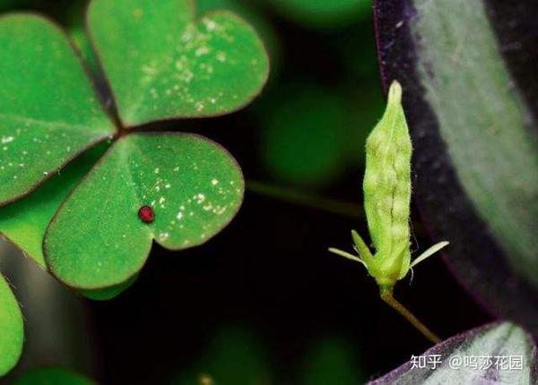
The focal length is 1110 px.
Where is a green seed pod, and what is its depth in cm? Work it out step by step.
Pixel: (388, 198)
Endpoints: (385, 291), (394, 81)
Apparent span = √((394 - 385)² + (291 - 81)²) = 210 px
True span ≈ 1.3 cm
Depth = focal length · true span / apparent span = 1110 · 1.3 / 210 = 6.9 cm
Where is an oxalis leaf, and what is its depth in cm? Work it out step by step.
Pixel: (132, 185)
Endpoints: (47, 262), (230, 157)
Apparent span = √((230 - 47)² + (262 - 157)²) = 211 px
True span ≈ 1.4 cm
Depth = focal length · true span / apparent span = 1110 · 1.4 / 211 = 7.4 cm
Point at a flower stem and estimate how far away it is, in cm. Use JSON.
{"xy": [408, 315], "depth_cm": 7.4}
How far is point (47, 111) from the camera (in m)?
0.08
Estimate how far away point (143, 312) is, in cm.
9.7
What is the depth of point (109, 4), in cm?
8.3
